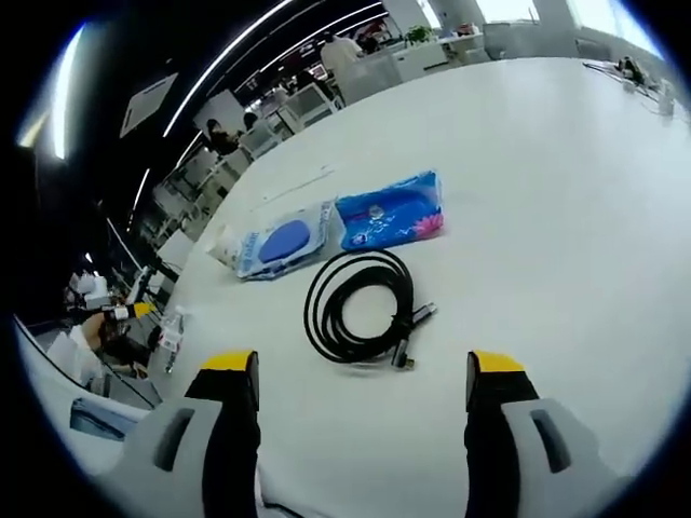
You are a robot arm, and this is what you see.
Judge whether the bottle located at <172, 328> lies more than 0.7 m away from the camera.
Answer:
No
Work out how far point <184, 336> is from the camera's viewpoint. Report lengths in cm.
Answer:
40.7 cm
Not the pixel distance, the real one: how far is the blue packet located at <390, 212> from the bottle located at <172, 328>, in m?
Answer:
0.543 m
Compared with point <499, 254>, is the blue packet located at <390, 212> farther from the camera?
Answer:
Yes
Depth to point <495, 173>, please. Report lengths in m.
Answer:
0.243 m
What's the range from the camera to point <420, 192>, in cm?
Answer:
25.6 cm
